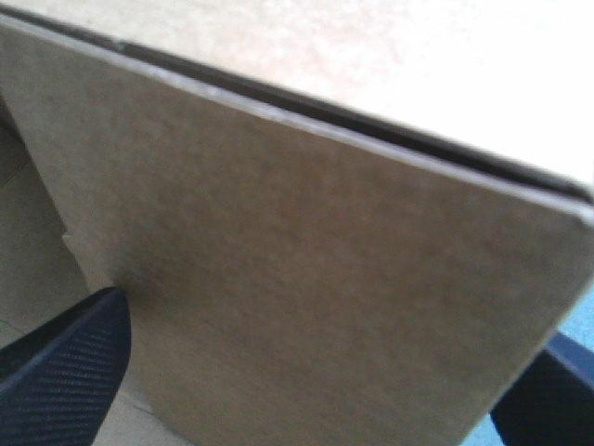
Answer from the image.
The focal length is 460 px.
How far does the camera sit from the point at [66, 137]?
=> 8.8 cm.
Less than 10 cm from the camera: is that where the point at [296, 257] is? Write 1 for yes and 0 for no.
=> 1
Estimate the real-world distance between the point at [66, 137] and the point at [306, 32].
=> 5.1 cm.
